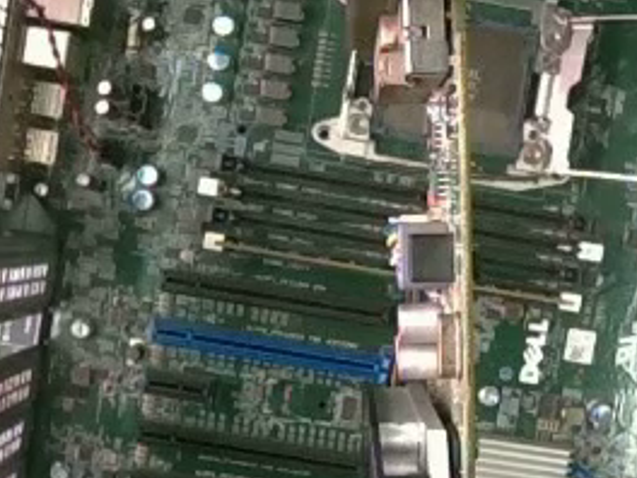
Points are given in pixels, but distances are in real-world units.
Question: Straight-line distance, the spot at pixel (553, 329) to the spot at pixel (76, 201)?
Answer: approx. 196 mm

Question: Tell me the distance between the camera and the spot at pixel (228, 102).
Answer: approx. 377 mm

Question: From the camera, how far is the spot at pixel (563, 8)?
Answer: approx. 371 mm

